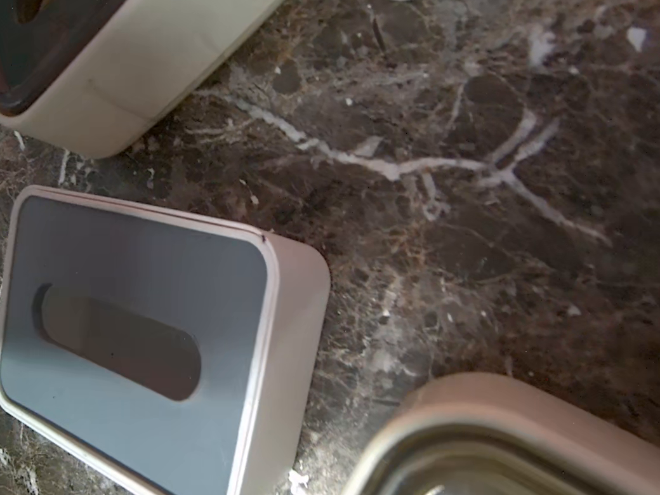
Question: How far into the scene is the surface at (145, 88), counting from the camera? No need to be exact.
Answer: Roughly 0.23 m

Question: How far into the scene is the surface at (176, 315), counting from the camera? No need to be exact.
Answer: Roughly 0.18 m

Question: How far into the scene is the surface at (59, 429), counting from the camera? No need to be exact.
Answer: Roughly 0.20 m

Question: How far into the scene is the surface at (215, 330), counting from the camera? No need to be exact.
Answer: Roughly 0.17 m

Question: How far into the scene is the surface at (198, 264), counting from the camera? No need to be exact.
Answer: Roughly 0.18 m

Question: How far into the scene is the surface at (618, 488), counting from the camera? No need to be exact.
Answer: Roughly 0.11 m

